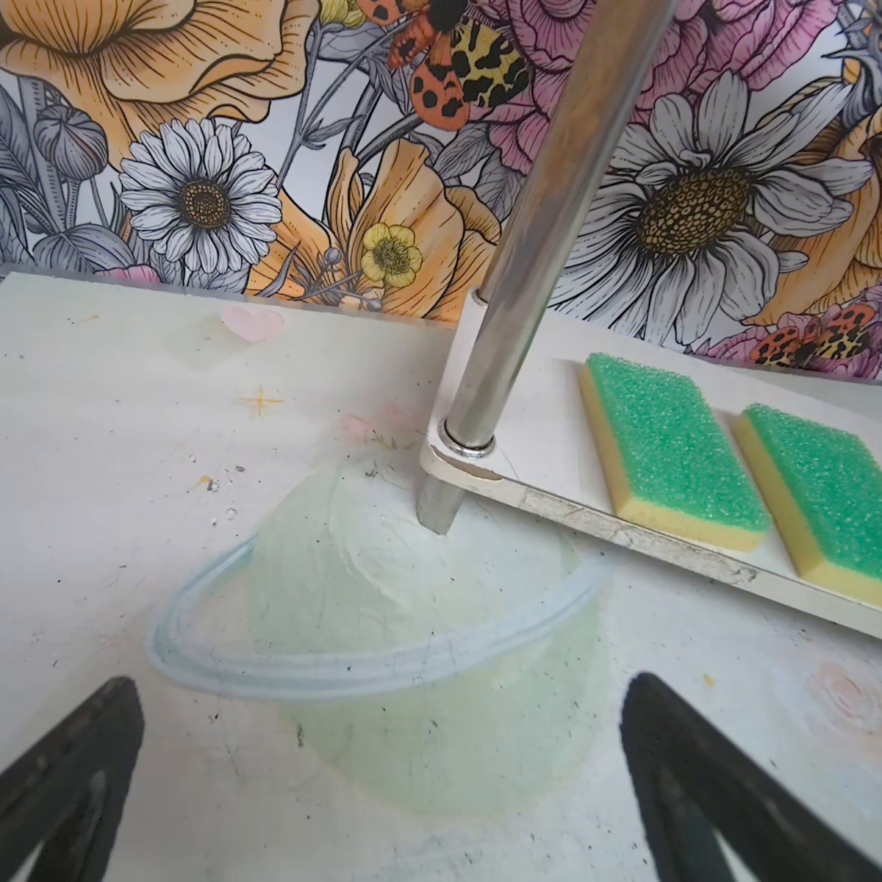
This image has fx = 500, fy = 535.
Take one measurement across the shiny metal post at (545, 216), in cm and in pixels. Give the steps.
True span ≈ 2.5 cm
Edges: (516, 204), (578, 230)
Span in the image = √((578 − 516)² + (230 − 204)²) = 67 px
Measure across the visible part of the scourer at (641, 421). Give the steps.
True span ≈ 11.9 cm
Edges: (604, 354), (708, 543)
Span in the image = √((708 − 604)² + (543 − 354)²) = 216 px
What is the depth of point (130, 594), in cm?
23.3
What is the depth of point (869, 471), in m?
0.279
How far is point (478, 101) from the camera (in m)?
0.395
